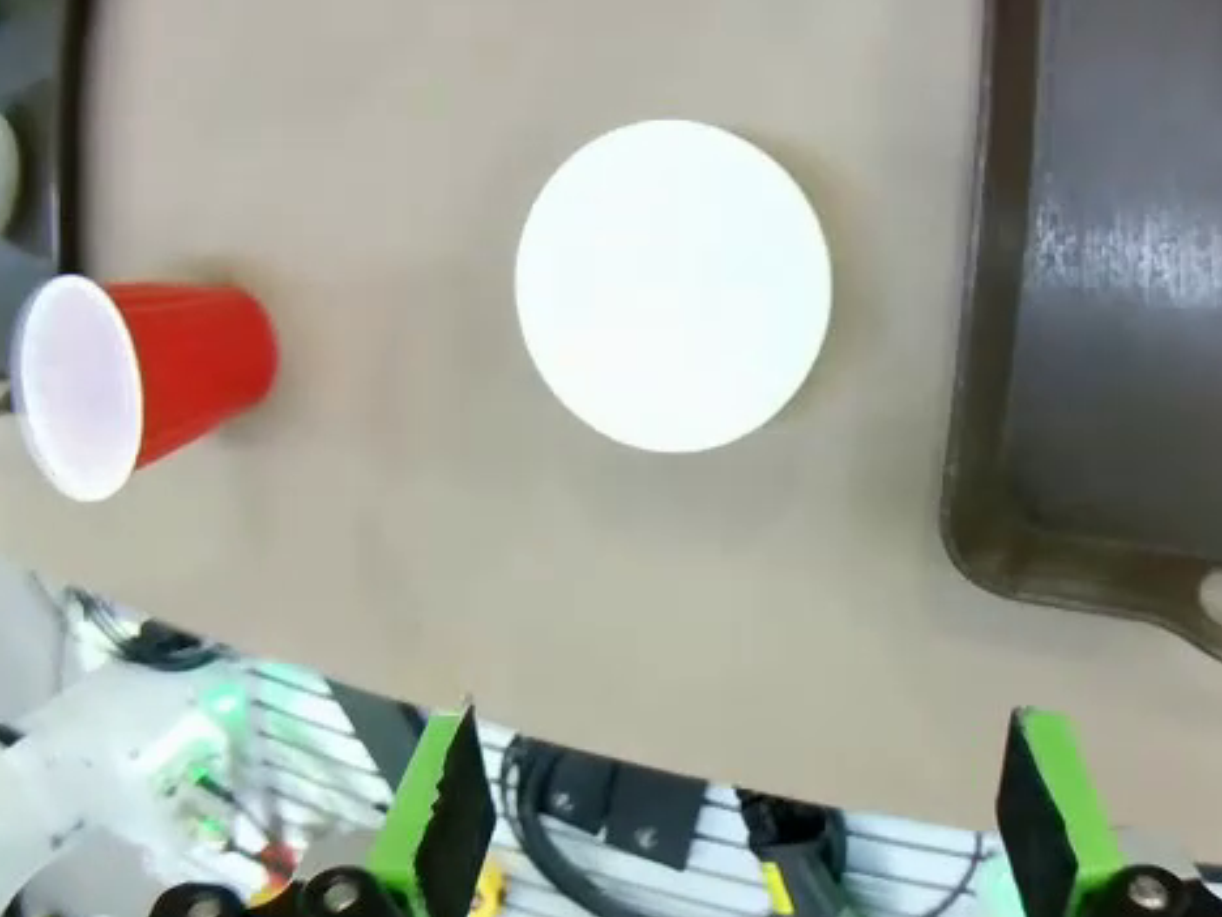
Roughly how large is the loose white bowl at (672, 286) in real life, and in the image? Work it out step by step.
True span ~ 11.2 cm
Edges: (673, 121), (673, 450)
Span in the image = 450 - 121 = 329 px
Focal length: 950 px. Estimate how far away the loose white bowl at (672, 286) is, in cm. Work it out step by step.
Depth = focal length * true span / span in the image = 950 * 11.2 / 329 = 32.3 cm
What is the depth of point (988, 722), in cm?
37.2
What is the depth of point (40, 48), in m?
0.445
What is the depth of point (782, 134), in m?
0.336
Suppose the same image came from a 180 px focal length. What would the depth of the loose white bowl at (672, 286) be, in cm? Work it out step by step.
Depth = focal length * true span / span in the image = 180 * 11.2 / 329 = 6.1 cm
